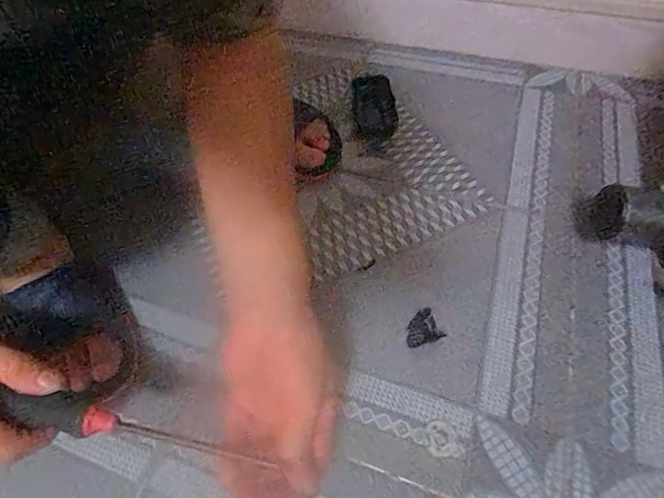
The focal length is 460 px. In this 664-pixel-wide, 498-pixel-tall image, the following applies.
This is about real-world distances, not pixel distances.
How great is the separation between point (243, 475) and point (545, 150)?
49.1cm

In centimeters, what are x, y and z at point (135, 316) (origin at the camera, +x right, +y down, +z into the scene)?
(-18.2, 6.2, 41.8)

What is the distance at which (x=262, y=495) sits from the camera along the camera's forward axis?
269 mm

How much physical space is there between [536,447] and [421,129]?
37.8 cm

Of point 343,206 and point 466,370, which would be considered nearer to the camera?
point 466,370

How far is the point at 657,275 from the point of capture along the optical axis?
0.447 m

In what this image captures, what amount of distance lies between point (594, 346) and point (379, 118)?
353 mm

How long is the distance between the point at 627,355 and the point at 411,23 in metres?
0.541

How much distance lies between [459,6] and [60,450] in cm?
73.6

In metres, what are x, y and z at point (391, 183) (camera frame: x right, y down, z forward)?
(0.069, -0.078, 0.539)

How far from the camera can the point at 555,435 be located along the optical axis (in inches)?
14.92

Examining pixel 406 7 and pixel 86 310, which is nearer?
pixel 86 310

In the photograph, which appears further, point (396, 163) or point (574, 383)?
point (396, 163)

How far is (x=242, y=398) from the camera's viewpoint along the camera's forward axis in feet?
0.951

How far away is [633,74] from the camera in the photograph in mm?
620

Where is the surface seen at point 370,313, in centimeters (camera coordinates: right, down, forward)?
(3.6, 6.0, 43.6)

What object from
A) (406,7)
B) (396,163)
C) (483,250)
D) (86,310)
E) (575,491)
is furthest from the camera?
(406,7)

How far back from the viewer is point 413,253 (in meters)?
0.476

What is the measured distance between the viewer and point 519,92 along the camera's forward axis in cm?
62.3

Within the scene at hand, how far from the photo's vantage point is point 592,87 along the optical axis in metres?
0.621

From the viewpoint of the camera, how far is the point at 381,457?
14.59 inches

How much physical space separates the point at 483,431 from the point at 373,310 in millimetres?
133

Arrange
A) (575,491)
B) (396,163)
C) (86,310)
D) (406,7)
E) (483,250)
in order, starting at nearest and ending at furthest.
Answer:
(575,491), (86,310), (483,250), (396,163), (406,7)
